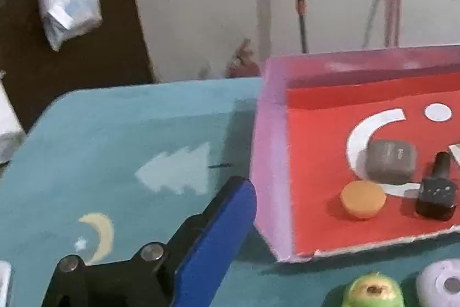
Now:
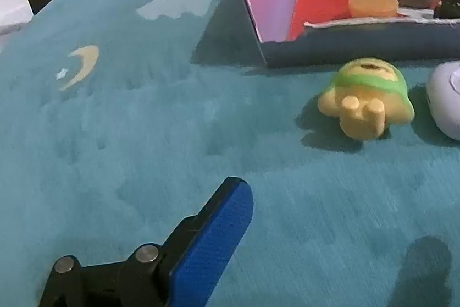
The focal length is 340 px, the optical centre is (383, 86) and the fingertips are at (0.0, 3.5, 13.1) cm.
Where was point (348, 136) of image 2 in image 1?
out of view
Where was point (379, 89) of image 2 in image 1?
out of view
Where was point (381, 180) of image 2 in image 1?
out of view
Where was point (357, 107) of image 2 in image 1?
out of view
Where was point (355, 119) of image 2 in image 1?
out of view
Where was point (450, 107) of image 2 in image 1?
out of view
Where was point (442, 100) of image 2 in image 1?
[429, 302]
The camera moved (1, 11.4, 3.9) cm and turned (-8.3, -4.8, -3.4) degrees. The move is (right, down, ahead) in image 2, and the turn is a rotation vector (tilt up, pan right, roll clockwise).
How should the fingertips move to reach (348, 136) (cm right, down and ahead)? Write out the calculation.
Match in image 1: out of view, so can't triangulate
Depth: about 17.8 cm
Right of the camera = (x - centre x) * depth / focal length = (348 - 383) * 17.8 / 340 = -1.8 cm
Down from the camera = (y - centre y) * depth / focal length = (136 - 86) * 17.8 / 340 = 2.6 cm
From the fingertips = (right, down, depth) - fingertips = (-1.8, 2.6, 17.8) - (0.0, 3.5, 13.1) = (-1.8, -0.9, 4.7) cm
Between the fingers? no
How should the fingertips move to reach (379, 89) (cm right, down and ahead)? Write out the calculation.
Match in image 1: out of view, so can't triangulate
Depth: about 16.1 cm
Right of the camera = (x - centre x) * depth / focal length = (379 - 383) * 16.1 / 340 = -0.2 cm
Down from the camera = (y - centre y) * depth / focal length = (89 - 86) * 16.1 / 340 = 0.1 cm
From the fingertips = (right, down, depth) - fingertips = (-0.2, 0.1, 16.1) - (0.0, 3.5, 13.1) = (-0.2, -3.4, 3.0) cm
Between the fingers? no
